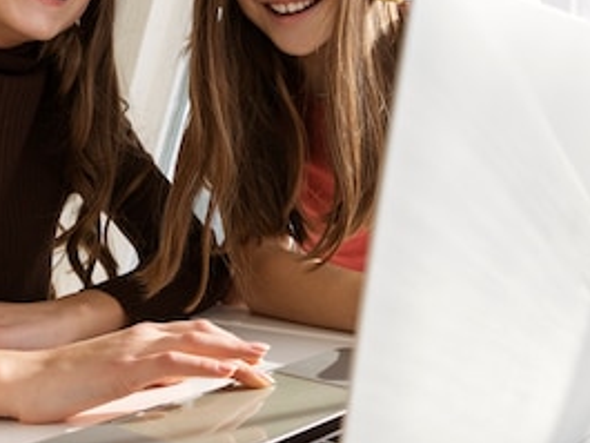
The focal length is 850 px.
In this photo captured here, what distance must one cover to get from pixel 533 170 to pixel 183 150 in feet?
2.63

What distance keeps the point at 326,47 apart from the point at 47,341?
1.75 ft

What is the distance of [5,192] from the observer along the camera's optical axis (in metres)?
1.07

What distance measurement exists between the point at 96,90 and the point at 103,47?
0.06 m

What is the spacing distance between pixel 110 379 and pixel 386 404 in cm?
34

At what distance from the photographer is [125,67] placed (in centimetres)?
193

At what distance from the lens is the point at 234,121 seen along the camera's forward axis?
1135 millimetres

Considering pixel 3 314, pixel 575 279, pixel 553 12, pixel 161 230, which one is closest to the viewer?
pixel 553 12

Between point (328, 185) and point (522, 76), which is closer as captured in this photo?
point (522, 76)

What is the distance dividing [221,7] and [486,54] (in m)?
0.89

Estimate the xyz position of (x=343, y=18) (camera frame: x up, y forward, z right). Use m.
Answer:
(0.25, 1.04, 0.06)

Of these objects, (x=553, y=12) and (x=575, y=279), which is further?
(x=575, y=279)

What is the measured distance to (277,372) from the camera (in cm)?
67

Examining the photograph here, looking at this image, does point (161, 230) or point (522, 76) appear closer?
point (522, 76)

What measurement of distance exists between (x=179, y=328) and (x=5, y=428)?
14 cm

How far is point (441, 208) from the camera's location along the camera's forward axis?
0.97 feet

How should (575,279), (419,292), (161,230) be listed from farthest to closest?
(161,230) > (575,279) > (419,292)

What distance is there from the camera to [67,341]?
81 centimetres

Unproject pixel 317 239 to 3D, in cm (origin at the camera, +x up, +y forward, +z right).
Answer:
(-2, 117, 3)

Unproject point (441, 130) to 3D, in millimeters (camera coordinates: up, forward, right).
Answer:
(31, 285, 50)

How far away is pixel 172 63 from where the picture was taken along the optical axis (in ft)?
6.44

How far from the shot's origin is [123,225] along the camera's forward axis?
115 cm

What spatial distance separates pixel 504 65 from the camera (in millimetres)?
314
